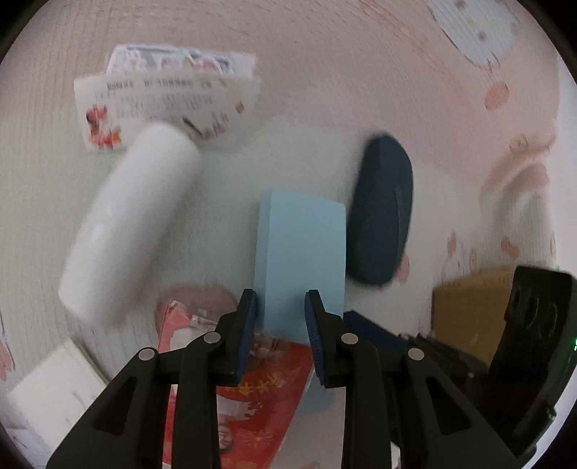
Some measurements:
Which of the point at (242, 368) and the point at (265, 288) is the camera farther from?
the point at (265, 288)

Which of the point at (232, 260) and the paper packets seen at (166, 101) is the camera farther from?
the point at (232, 260)

Which of the point at (125, 149) and the point at (128, 215) is the camera farther from?
the point at (125, 149)

